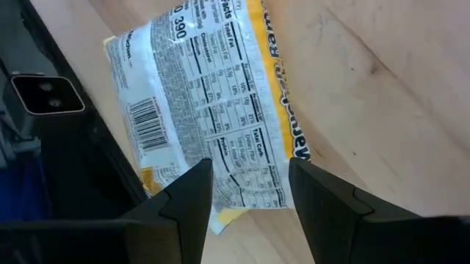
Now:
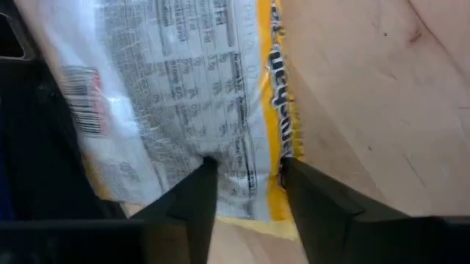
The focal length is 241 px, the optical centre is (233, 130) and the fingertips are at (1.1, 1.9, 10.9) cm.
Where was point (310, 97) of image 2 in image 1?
[305, 120]
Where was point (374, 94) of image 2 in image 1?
[352, 113]
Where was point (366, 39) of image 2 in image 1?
[339, 74]
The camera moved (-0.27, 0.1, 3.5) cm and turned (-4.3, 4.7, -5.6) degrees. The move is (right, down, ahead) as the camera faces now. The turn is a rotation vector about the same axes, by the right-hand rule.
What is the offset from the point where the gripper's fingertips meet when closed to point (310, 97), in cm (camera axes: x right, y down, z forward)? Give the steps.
Same point in image 1: (305, 120)
Lens distortion: small
With the camera's turn undone = (305, 120) rotated by (4.3, -4.7, 5.6) degrees = (286, 108)
Parallax in x = 286 - 310 = -24 px
Pixels from centre = 286 - 233 = 53 px
Depth = (focal length * move right - pixels from centre * move ahead) / parallax = (241 * (-0.27) - 53 * 3.5) / (-24) = (-65.07 - 185.5) / (-24) = -250.57 / (-24) = 10.4 cm
Right of the camera = (x - centre x) * depth / focal length = (310 - 233) * 10.4 / 241 = 3.3 cm
Down from the camera = (y - centre y) * depth / focal length = (97 - 130) * 10.4 / 241 = -1.4 cm
From the fingertips = (right, down, depth) - fingertips = (3.3, -1.4, 10.4) - (1.1, 1.9, 10.9) = (2.2, -3.3, -0.5) cm
If I closed now, would that point be between the fingertips? no
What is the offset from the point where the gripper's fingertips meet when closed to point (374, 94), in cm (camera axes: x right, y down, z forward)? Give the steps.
Same point in image 1: (352, 113)
Lens distortion: small
With the camera's turn undone = (352, 113) rotated by (4.3, -4.7, 5.6) degrees = (331, 106)
Parallax in x = 331 - 374 = -43 px
Pixels from centre = 331 - 233 = 98 px
Depth = (focal length * move right - pixels from centre * move ahead) / parallax = (241 * (-0.27) - 98 * 3.5) / (-43) = (-65.07 - 343) / (-43) = -408.07 / (-43) = 9.5 cm
Right of the camera = (x - centre x) * depth / focal length = (374 - 233) * 9.5 / 241 = 5.6 cm
Down from the camera = (y - centre y) * depth / focal length = (94 - 130) * 9.5 / 241 = -1.4 cm
From the fingertips = (right, down, depth) - fingertips = (5.6, -1.4, 9.5) - (1.1, 1.9, 10.9) = (4.5, -3.3, -1.4) cm
If I closed now, would that point be between the fingertips? no
